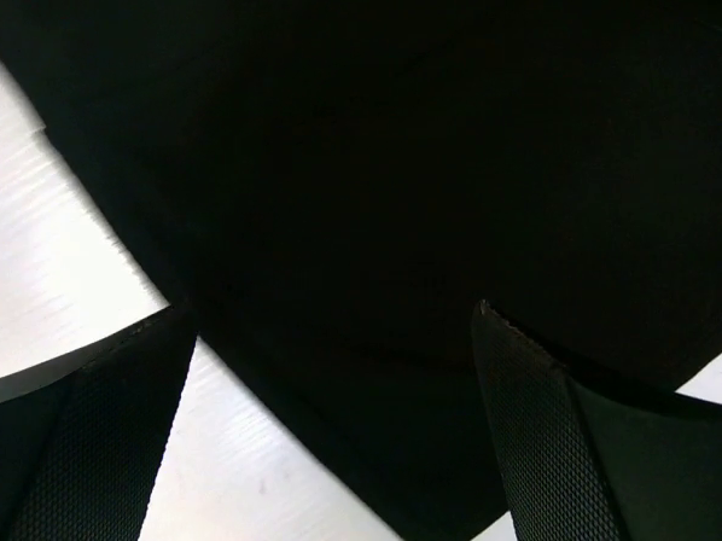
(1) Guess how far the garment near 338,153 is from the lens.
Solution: 8.1in.
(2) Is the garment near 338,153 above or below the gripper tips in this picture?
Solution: Above.
